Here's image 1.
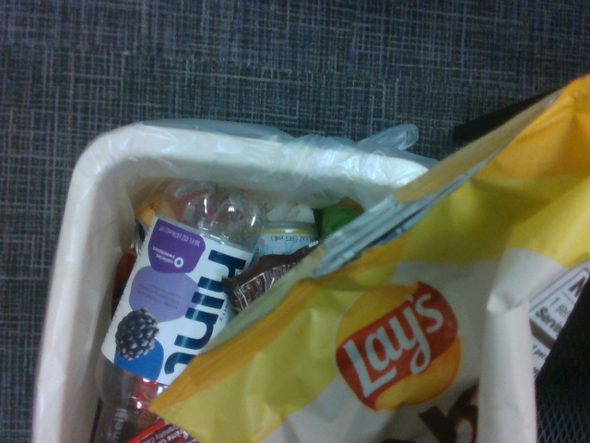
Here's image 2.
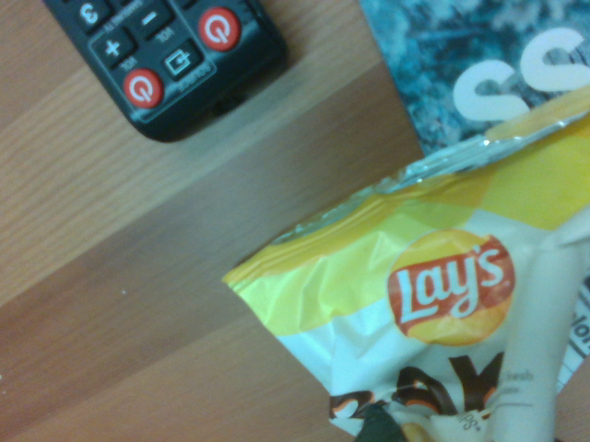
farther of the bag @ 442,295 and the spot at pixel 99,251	the spot at pixel 99,251
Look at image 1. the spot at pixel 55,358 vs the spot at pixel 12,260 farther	the spot at pixel 12,260
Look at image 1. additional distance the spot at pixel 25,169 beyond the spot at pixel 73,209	0.354 meters
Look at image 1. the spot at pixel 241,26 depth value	0.685 meters
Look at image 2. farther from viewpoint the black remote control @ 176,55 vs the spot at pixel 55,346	the spot at pixel 55,346
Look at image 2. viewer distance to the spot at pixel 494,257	0.116 meters
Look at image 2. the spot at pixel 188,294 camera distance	0.169 meters
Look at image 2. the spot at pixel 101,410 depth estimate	0.186 meters
